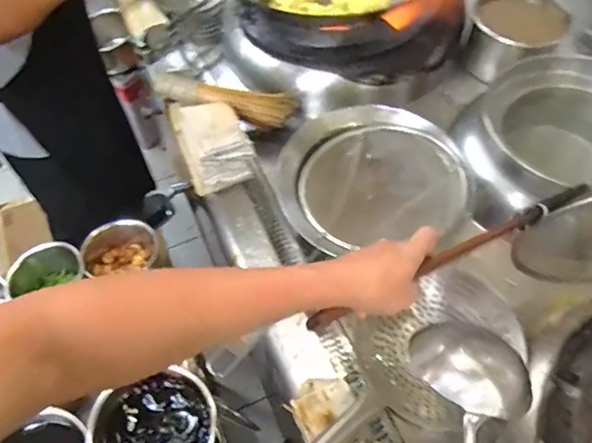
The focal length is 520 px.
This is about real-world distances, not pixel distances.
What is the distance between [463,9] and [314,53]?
1.101 feet

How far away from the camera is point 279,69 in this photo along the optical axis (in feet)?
3.82

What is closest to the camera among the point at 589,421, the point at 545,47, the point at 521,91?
the point at 589,421

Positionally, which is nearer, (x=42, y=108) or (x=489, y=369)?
(x=489, y=369)

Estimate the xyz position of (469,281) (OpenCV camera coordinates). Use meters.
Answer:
(0.260, 0.090, 0.795)

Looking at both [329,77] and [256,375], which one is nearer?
[329,77]

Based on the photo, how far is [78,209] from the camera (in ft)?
4.49

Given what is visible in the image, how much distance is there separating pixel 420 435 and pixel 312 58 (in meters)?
0.71

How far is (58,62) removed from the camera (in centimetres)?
93.5

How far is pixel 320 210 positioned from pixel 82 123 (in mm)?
655

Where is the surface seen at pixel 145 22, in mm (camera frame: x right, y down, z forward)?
(-351, -463, 1177)

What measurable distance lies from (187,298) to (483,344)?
0.38m

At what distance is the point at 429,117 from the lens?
1101mm

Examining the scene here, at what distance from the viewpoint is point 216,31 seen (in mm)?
1191

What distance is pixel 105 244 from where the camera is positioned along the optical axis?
82.1 cm

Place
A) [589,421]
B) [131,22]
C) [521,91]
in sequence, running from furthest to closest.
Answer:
[131,22] > [521,91] > [589,421]

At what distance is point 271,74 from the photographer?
3.853 ft

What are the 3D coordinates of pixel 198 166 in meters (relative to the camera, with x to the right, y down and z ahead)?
(-0.170, -0.095, 0.886)

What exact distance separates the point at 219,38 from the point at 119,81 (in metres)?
0.58

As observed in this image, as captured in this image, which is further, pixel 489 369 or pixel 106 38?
pixel 106 38

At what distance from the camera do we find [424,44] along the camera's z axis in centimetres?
103.6

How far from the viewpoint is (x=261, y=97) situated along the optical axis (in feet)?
3.21

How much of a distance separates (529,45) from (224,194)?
69.1cm
